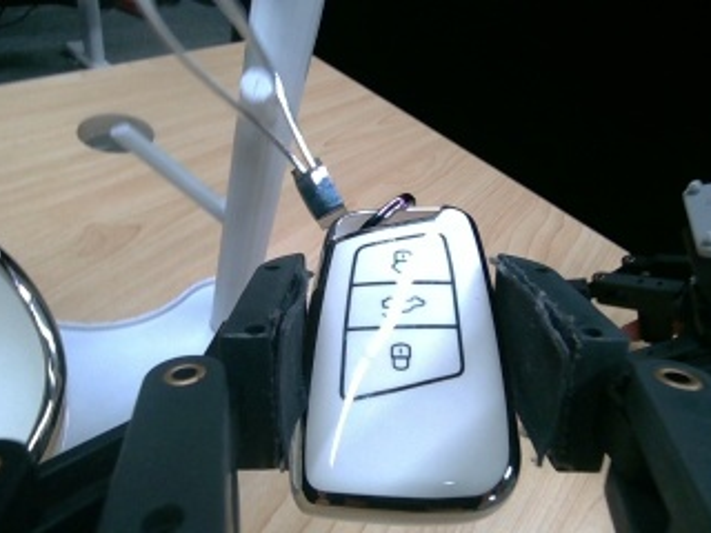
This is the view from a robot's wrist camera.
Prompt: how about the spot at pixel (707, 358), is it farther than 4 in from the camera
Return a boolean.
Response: True

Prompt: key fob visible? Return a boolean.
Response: True

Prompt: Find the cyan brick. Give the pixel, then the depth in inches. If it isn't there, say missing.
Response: missing

